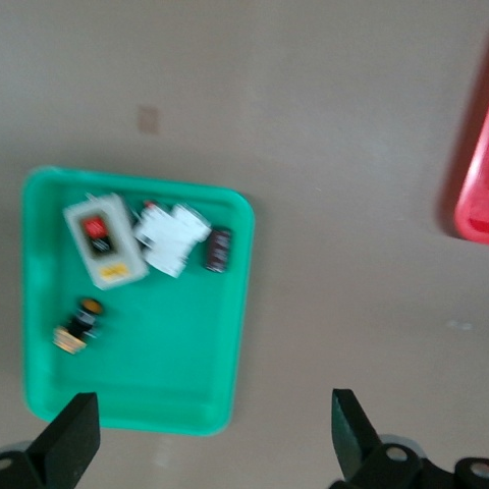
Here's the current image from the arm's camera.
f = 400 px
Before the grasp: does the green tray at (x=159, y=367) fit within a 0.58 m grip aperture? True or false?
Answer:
True
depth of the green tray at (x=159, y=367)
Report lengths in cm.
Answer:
52.9 cm from the camera.
